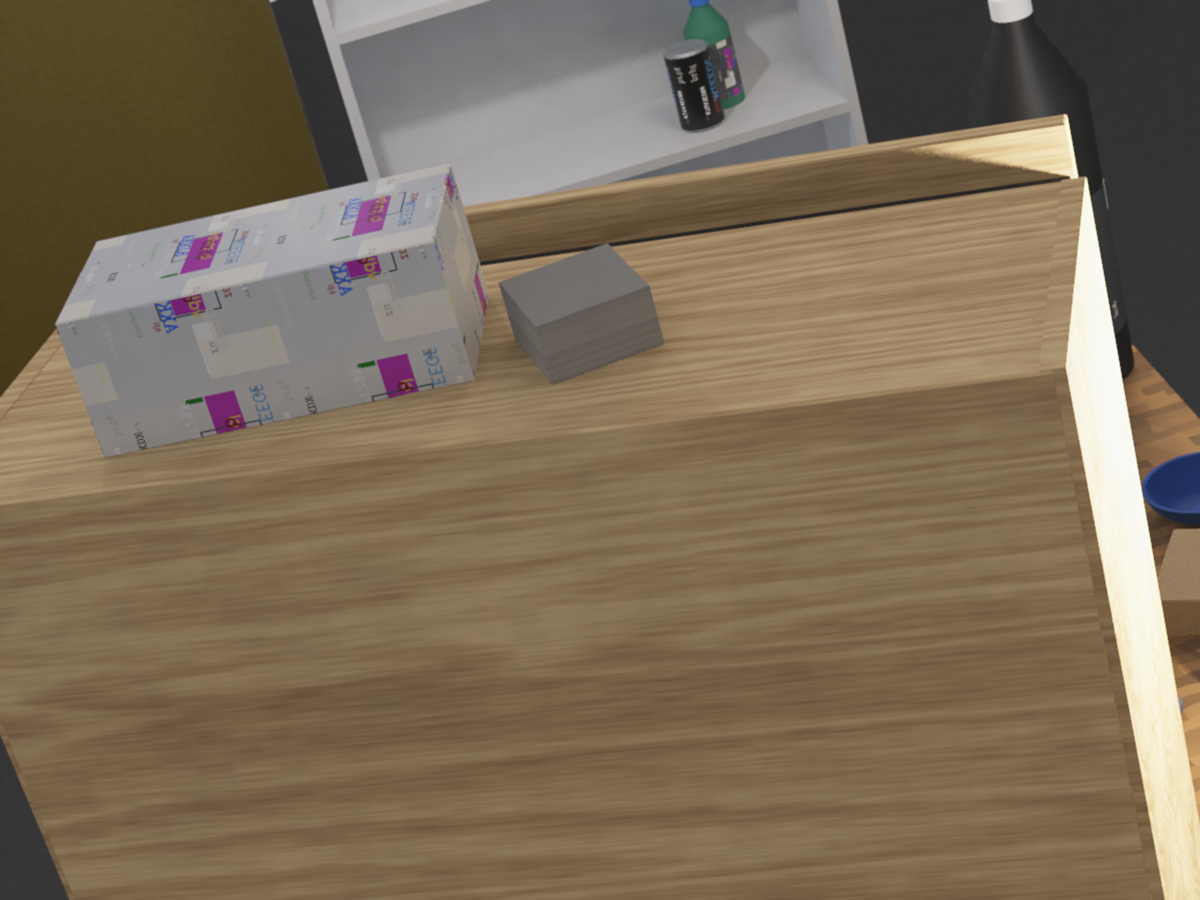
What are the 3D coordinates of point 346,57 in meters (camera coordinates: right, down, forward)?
(-0.374, -0.579, 3.920)

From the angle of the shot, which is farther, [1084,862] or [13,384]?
[13,384]

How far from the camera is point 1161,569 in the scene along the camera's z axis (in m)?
1.729

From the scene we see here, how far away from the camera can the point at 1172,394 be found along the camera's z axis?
6.522 feet

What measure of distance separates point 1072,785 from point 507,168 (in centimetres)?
288.4

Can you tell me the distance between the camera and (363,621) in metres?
1.143

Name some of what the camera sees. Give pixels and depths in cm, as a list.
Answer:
- block (581,313): 111.2 cm

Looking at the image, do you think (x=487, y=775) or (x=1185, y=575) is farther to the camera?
(x=1185, y=575)

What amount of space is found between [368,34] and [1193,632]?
2.193m

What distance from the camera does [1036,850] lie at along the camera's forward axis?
113.3cm

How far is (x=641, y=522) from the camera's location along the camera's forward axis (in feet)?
3.577

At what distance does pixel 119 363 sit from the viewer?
114.5cm

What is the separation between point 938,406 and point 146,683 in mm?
385

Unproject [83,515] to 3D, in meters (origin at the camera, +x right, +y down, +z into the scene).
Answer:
(-0.223, 0.028, 1.145)

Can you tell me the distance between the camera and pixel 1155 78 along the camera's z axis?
4.477 m

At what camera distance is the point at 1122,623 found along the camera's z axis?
1.104 metres

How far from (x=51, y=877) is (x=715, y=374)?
223.4 cm
